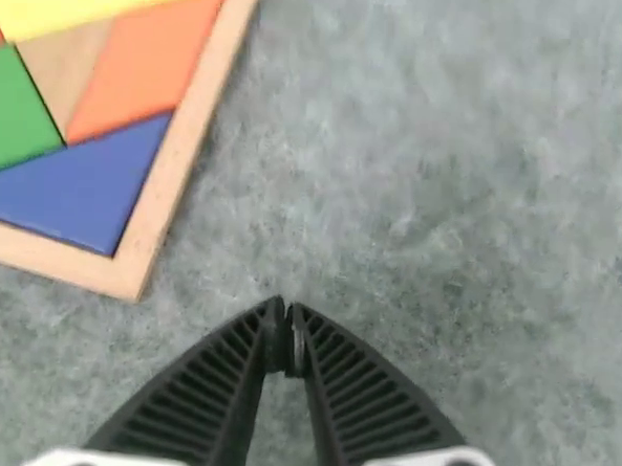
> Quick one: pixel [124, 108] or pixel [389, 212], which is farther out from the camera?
pixel [389, 212]
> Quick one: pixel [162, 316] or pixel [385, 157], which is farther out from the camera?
pixel [385, 157]
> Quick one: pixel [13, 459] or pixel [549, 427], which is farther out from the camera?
pixel [549, 427]
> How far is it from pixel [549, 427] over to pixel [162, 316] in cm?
13.5 centimeters
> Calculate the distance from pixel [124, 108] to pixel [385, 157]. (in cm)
8.9 centimeters
